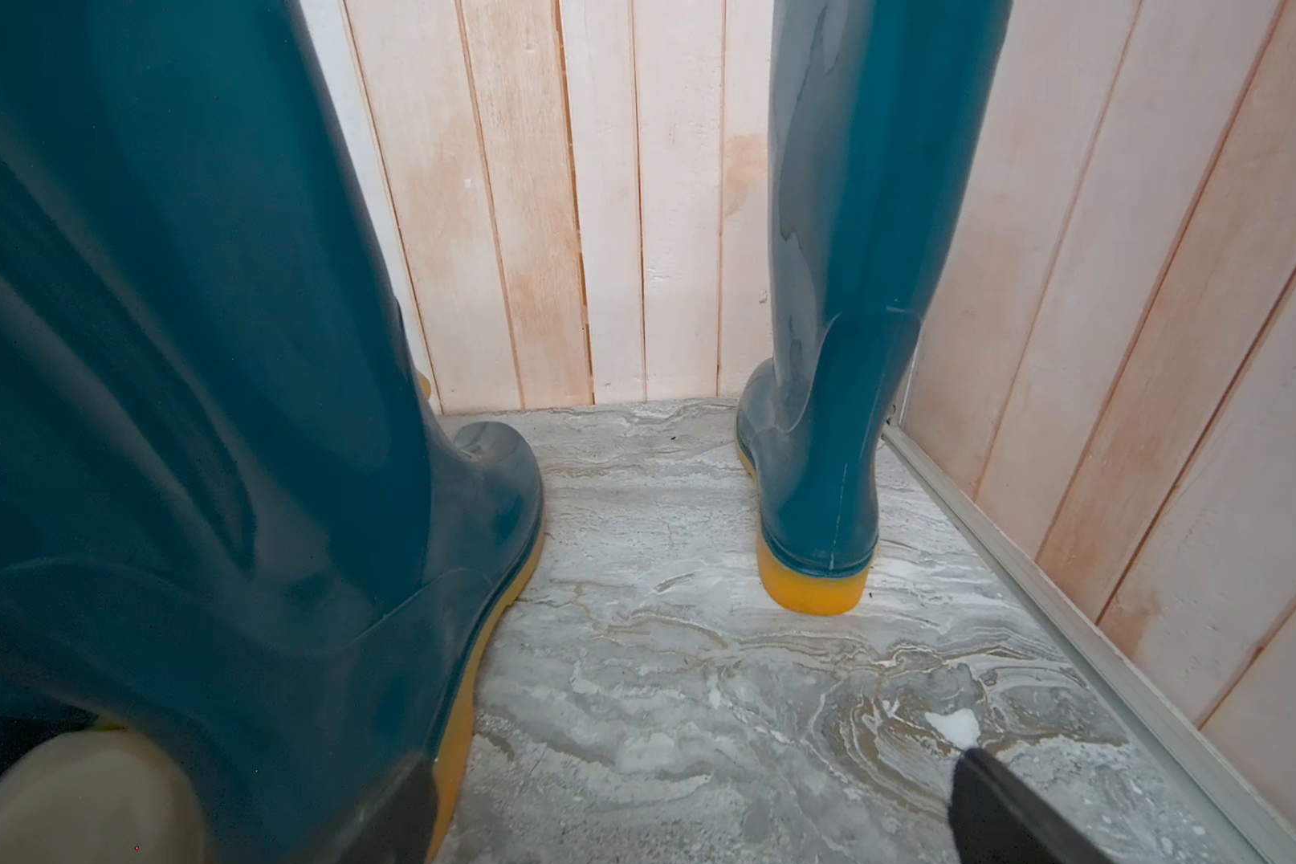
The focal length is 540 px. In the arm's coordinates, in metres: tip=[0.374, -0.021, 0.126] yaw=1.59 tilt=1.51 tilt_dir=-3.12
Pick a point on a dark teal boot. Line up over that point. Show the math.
Dark teal boot: at (884, 68)
Going straight down, the gripper lands: below the image
Offset right in the image ≈ 0.054 m
Offset up in the image ≈ 0.128 m
Image right, in the arm's axes = (cos(yaw), sin(yaw)) = (cos(1.59), sin(1.59)) = (-0.019, 1.000)
Image up, in the arm's axes = (-sin(yaw), cos(yaw)) = (-1.000, -0.019)
Move = offset right × image right + offset up × image up = 0.054 × (-0.019, 1.000) + 0.128 × (-1.000, -0.019) = (-0.129, 0.052) m
Goal = tip + move = (0.374, -0.021) + (-0.129, 0.052) = (0.245, 0.031) m
Length of the move = √((-0.129)² + 0.052²) = 0.139 m
Already lined up (within 0.02 m)? 0.139 ≥ 0.02, so no
